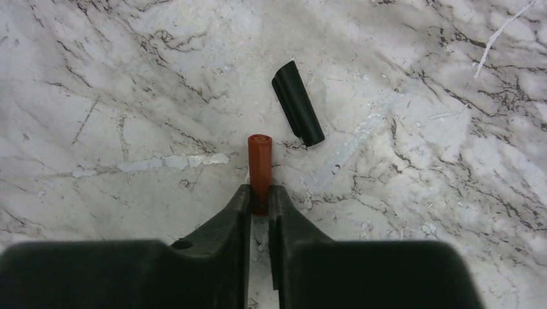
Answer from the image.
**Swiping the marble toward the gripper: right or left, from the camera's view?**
Right.

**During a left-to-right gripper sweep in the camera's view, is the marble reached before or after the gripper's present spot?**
Before.

